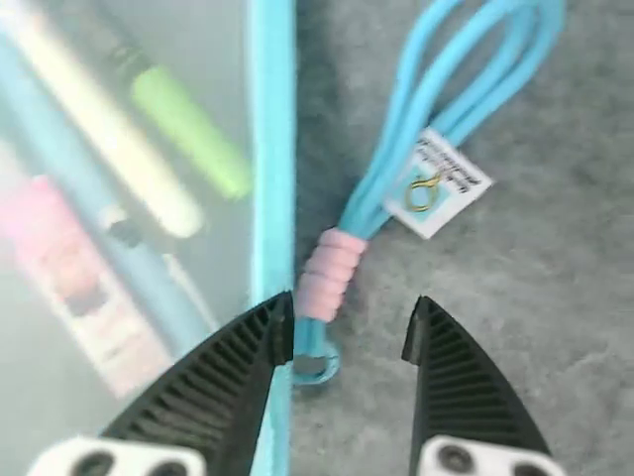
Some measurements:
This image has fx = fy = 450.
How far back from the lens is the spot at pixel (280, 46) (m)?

0.141 meters

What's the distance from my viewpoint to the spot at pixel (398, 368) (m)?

0.175 meters

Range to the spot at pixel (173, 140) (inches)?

6.4 inches

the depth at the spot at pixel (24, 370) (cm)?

18.4 centimeters

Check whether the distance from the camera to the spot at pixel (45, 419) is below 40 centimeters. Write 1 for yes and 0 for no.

1

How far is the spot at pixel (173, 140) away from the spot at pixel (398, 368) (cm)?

12.1 centimeters

